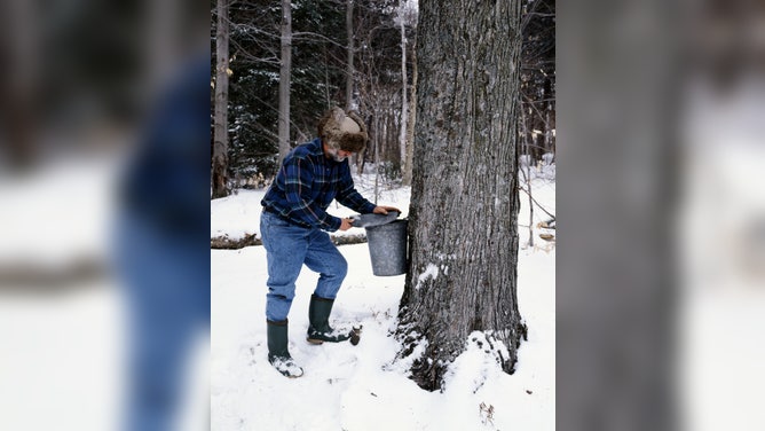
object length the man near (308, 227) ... 1.70m
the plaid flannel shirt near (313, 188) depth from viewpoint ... 3.81m
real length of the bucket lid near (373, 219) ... 0.28m
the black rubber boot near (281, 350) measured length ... 0.37m
